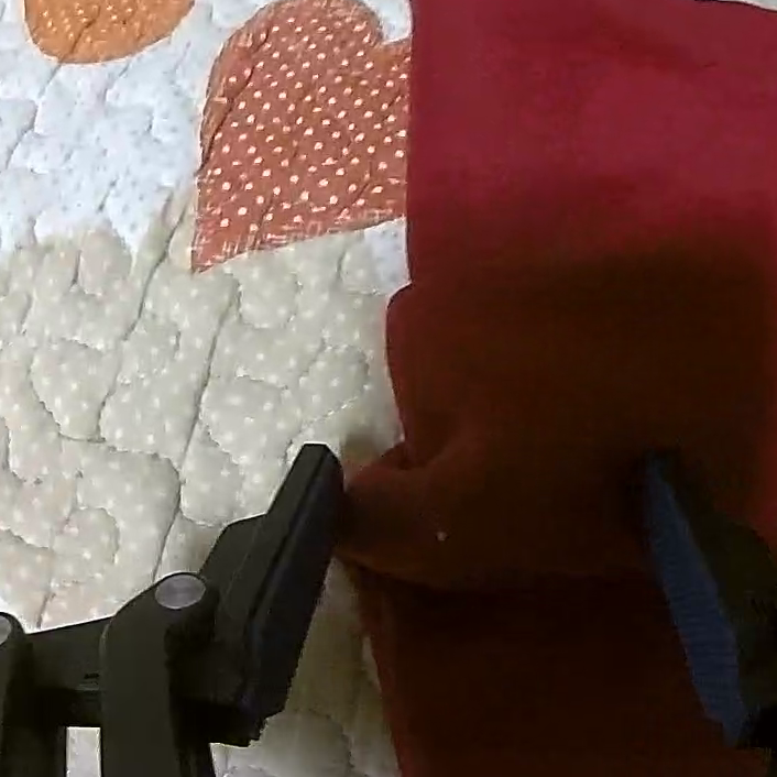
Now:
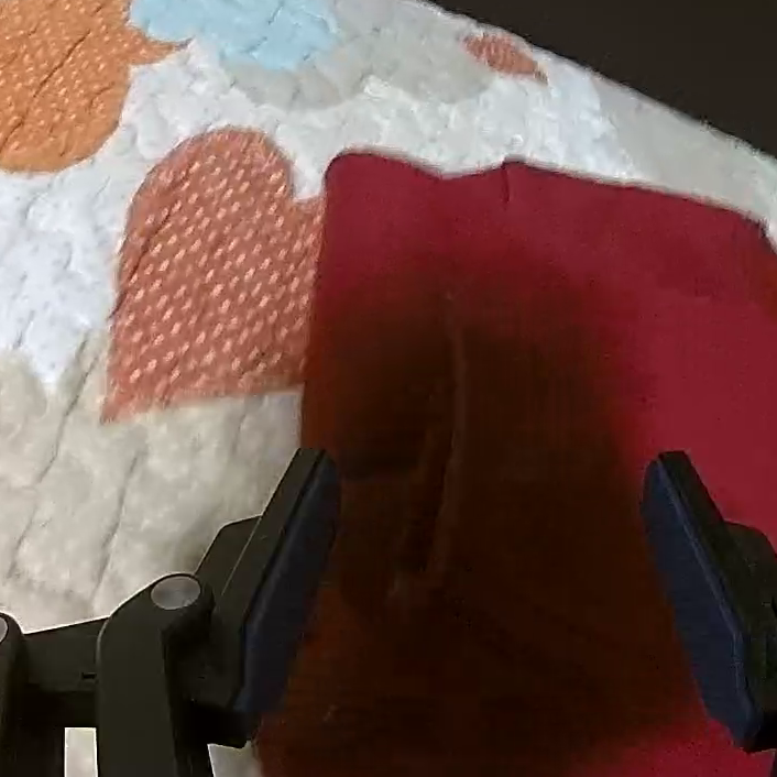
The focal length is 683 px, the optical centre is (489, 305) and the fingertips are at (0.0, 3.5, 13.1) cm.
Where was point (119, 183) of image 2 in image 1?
[197, 53]
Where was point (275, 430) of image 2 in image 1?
[381, 260]
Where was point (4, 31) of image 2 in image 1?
out of view
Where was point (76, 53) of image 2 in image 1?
out of view
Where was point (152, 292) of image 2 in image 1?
[239, 144]
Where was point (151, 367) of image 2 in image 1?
[242, 212]
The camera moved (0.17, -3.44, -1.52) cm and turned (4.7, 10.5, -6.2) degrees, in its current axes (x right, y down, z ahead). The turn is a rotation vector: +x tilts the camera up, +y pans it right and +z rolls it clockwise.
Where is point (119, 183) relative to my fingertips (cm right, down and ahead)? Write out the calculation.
Match in image 1: (197, 53)
Lens distortion: too large to triangulate
Depth: about 18.4 cm
Right of the camera: about -11.3 cm
Down from the camera: about -3.7 cm
Offset = (right, down, depth) - fingertips = (-11.3, -3.7, 18.4) - (0.0, 3.5, 13.1) = (-11.3, -7.2, 5.3) cm
Between the fingers? no
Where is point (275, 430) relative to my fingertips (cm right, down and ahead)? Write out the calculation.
Match in image 1: (381, 260)
Lens distortion: small
Corrected for the turn = (381, 260) rotated by (-4.7, -10.5, 6.2) degrees = (251, 296)
Parallax in y = 296 - 430 = -134 px
Pixels from centre = 296 - 305 = -9 px
Depth = (focal length * move down - pixels from centre * move ahead) / parallax = (683 * (-3.44) - (-9) * (-1.52)) / (-134) = (-2349.52 - 13.68) / (-134) = -2363.2 / (-134) = 17.6 cm
Right of the camera: about -5.8 cm
Down from the camera: about 3.4 cm
Offset = (right, down, depth) - fingertips = (-5.8, 3.4, 17.6) - (0.0, 3.5, 13.1) = (-5.8, -0.1, 4.5) cm
Between the fingers? no
